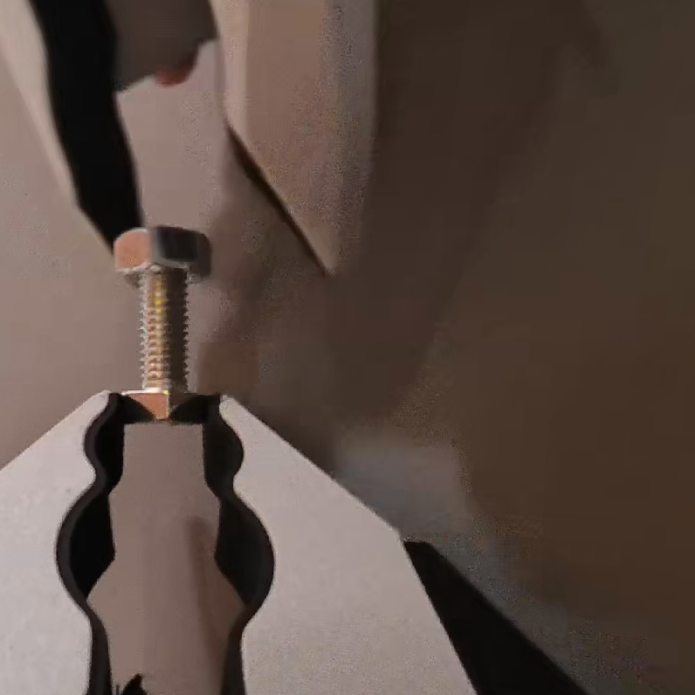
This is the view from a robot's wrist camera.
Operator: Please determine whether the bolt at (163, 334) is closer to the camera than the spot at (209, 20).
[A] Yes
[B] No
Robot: [A]
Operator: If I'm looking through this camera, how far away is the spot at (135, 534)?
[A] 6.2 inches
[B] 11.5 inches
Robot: [A]
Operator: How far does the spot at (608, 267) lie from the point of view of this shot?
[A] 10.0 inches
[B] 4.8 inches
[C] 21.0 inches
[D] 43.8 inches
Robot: [B]
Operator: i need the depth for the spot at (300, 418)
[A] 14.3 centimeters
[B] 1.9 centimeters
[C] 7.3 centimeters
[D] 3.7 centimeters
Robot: [A]
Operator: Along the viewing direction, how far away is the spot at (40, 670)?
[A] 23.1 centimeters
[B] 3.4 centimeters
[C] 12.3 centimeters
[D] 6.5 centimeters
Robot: [D]
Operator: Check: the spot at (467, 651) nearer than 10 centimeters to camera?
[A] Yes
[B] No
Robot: [A]
